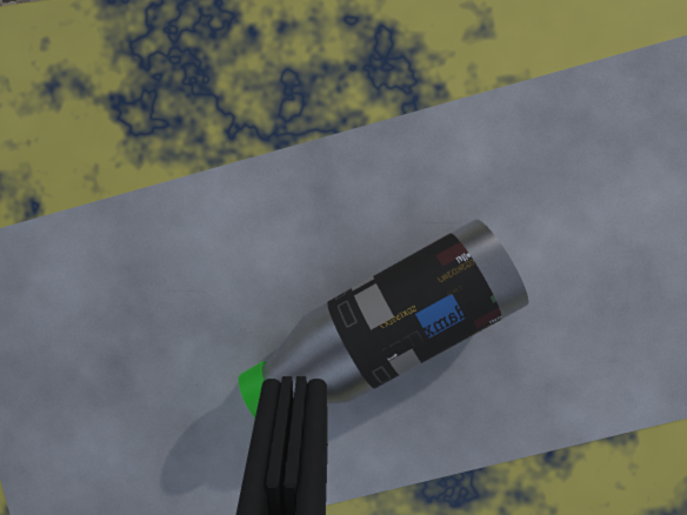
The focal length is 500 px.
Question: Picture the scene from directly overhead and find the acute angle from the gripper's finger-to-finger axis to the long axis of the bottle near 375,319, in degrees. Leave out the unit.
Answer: 30

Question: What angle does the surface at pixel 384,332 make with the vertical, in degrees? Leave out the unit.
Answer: 87

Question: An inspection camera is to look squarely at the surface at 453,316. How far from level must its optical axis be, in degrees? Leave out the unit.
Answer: 70

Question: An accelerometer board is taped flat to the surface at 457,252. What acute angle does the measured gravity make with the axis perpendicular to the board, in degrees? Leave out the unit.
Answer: 42

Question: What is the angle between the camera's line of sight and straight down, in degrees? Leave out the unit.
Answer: 4

